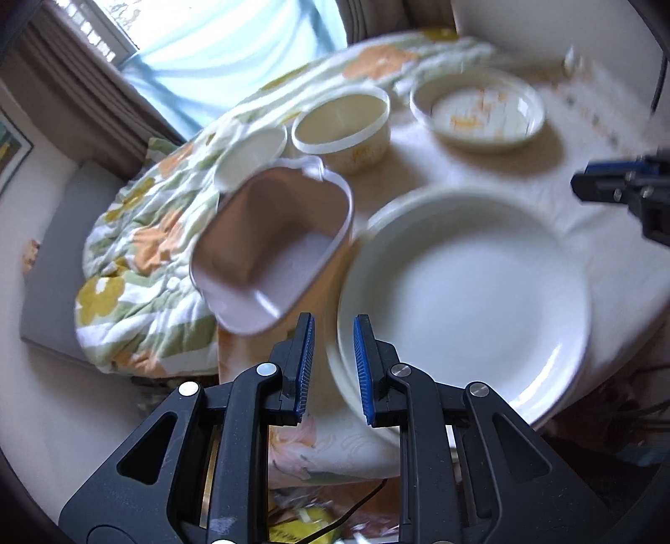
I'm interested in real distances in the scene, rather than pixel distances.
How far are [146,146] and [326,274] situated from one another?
1519 millimetres

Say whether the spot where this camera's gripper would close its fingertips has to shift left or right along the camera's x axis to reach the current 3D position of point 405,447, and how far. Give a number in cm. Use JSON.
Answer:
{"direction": "right", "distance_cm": 1.8}

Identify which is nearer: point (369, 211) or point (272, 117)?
point (369, 211)

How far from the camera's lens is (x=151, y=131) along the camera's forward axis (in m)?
1.03

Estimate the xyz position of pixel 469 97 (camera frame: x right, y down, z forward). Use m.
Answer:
(0.178, -0.211, 0.260)

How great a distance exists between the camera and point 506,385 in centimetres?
12.7

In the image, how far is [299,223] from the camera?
26.7 centimetres

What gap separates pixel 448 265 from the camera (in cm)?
17.6

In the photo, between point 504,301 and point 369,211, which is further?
point 369,211

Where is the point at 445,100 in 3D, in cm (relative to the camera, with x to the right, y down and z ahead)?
(14.4, -20.6, 27.0)

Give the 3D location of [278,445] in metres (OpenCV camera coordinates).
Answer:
(-0.048, 0.158, 0.170)

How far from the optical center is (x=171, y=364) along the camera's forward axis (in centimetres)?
52.8

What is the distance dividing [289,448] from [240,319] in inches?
4.62

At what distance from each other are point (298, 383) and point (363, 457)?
0.445 feet

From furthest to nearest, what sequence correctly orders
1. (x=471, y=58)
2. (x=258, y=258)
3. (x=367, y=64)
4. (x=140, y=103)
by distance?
1. (x=140, y=103)
2. (x=367, y=64)
3. (x=471, y=58)
4. (x=258, y=258)

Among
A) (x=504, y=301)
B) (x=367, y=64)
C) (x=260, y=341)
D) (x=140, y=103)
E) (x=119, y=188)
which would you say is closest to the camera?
(x=504, y=301)

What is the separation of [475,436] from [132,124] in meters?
1.62

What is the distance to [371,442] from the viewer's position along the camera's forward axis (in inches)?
5.92

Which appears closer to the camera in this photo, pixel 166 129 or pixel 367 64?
pixel 367 64

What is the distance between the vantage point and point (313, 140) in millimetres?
271

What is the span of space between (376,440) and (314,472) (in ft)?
0.20

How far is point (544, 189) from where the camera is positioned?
0.18 metres

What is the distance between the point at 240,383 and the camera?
6.9 centimetres

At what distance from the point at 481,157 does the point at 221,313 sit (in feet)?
0.93

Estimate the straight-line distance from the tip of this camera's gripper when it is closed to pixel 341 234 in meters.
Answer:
0.06

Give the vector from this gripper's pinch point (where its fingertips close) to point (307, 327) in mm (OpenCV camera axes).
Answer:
(-11, -6, -28)

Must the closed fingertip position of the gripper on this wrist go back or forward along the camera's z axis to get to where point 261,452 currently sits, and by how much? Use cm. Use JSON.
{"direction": "back", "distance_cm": 8.3}
